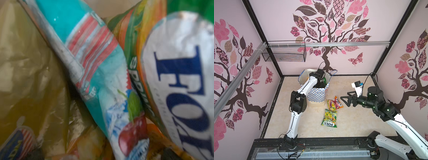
[request] If I want the fingers aimed exactly at the teal packet at (93, 66), how do I shift them without going forward?
[reply] 3 mm left, 64 mm up.
[request] how much further does the gripper need to advance to be level with the teal packet at (93, 66)
[reply] Roughly 10 mm.
